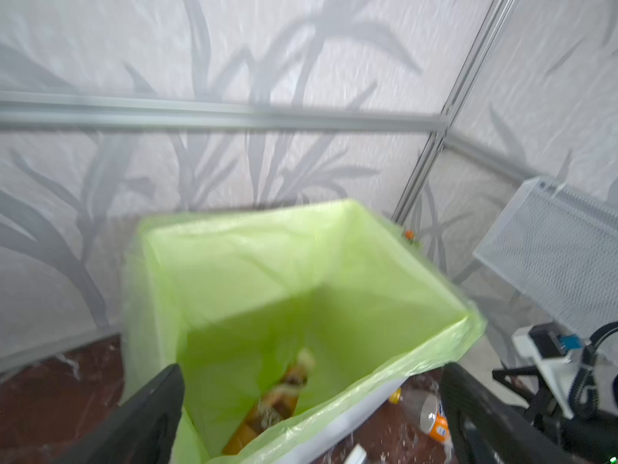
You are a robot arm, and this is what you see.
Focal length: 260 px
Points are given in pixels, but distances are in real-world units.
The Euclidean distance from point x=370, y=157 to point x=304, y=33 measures 31.7 centimeters.
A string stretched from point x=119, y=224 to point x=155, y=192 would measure 7.4 centimeters.
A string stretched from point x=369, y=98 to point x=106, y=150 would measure 46.7 centimeters.
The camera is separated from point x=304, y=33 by 39.9 centimeters.
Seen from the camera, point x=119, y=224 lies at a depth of 42.3 centimeters.
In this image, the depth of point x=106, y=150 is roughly 35.5 centimeters.
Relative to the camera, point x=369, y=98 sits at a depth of 53.7 centimeters.
